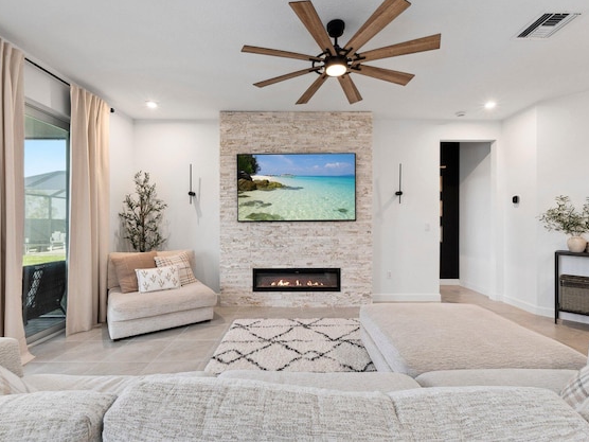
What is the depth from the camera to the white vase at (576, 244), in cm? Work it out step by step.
Edge pixels: (566, 244), (587, 244)
Real span across the line of sight ≈ 23.1 cm
Span in pixels = 587 - 566 = 21 px
Focal length ≈ 310 px
Depth = focal length · real span / span in pixels = 310 · 23.1 / 21 = 341.0 cm
